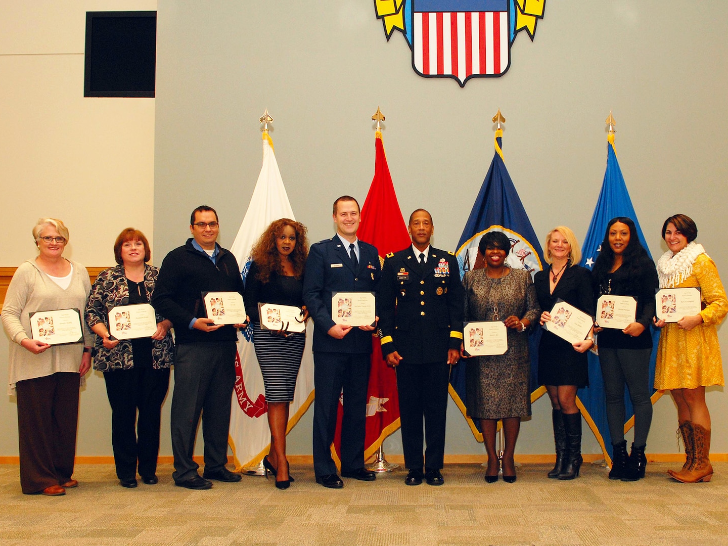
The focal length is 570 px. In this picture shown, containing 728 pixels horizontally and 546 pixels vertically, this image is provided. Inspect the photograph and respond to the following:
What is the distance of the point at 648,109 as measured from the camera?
465 centimetres

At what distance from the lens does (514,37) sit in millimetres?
4714

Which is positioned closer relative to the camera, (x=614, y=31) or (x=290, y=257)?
(x=290, y=257)

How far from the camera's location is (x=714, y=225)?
4.62 m

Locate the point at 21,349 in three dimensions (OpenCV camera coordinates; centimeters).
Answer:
(-208, 47, 349)

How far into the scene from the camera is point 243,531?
2.74m

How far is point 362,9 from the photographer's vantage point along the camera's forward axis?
15.6 feet

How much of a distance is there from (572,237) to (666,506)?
1.66m

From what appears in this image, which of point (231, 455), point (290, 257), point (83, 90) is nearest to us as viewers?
point (290, 257)

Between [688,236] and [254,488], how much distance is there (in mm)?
3209

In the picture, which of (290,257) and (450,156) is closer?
(290,257)

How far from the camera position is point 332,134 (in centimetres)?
474

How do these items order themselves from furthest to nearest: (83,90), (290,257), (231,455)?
1. (83,90)
2. (231,455)
3. (290,257)

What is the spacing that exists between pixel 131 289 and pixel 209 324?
59cm

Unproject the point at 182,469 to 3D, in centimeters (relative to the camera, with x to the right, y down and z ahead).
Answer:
(-114, 123, 358)

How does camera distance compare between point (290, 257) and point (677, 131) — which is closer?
point (290, 257)

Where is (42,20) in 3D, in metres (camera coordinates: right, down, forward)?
(-2.98, -2.33, 5.32)

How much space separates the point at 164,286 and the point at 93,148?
247cm

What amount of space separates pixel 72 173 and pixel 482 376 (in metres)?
4.12

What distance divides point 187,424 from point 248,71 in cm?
287

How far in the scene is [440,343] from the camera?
354 cm

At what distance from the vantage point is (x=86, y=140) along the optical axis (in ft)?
17.4

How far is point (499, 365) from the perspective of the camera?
12.0ft
